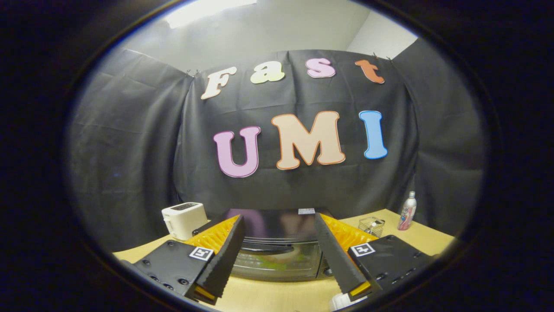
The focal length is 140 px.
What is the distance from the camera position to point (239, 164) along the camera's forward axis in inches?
29.74

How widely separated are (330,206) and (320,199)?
7.7 cm

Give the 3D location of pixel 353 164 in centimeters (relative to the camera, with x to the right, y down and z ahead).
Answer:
(37.8, 1.5, 66.0)

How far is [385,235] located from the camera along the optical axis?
0.376 m

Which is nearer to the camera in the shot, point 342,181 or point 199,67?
point 342,181

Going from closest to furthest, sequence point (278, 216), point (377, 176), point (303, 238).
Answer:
1. point (303, 238)
2. point (278, 216)
3. point (377, 176)

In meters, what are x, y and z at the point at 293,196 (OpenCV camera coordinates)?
(0.066, 0.199, 0.700)

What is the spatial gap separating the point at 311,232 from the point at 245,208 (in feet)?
1.873

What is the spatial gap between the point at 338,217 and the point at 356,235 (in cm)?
69.3

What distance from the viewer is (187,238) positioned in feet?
1.367

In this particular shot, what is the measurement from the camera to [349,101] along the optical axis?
0.659 m

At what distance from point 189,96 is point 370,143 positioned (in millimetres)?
1297

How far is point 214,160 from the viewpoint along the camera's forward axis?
778mm

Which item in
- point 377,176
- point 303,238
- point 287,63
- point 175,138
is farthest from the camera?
point 175,138

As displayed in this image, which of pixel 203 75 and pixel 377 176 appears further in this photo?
pixel 203 75

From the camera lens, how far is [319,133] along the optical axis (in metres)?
0.679

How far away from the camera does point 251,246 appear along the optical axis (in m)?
0.211

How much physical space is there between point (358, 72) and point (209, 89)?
3.454 ft

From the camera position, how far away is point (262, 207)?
2.384 ft

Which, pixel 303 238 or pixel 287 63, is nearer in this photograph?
pixel 303 238

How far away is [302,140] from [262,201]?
42.3cm

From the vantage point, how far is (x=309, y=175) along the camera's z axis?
68.9 cm

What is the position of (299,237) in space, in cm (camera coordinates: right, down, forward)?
(3.8, 16.8, 23.6)
